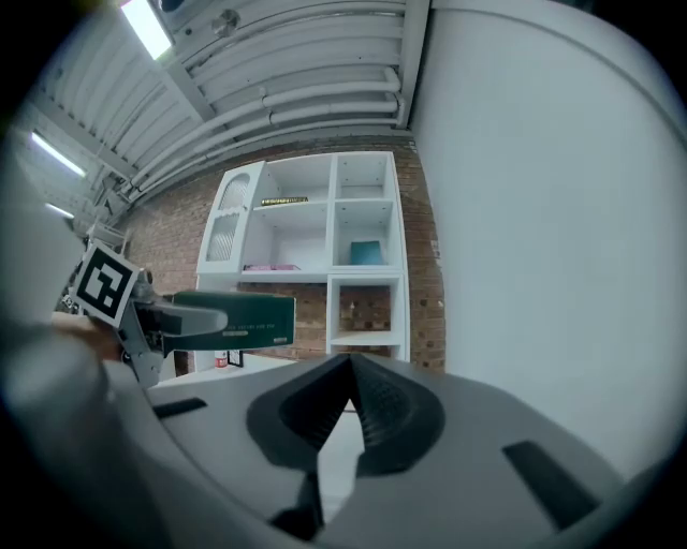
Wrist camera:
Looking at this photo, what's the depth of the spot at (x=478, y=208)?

roughly 548 millimeters

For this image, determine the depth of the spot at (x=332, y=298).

roughly 614 millimeters

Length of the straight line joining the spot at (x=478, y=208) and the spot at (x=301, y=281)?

roughly 906 millimeters

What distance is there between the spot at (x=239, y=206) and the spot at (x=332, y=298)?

roughly 659 millimeters

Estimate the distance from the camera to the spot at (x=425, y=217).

roughly 963 millimeters

